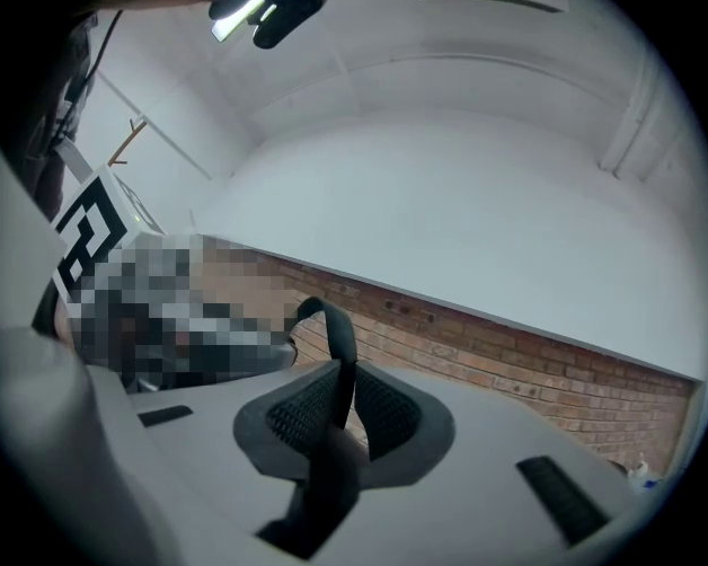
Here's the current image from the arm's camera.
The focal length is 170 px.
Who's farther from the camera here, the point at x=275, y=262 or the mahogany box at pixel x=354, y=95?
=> Can't see any mahogany box.
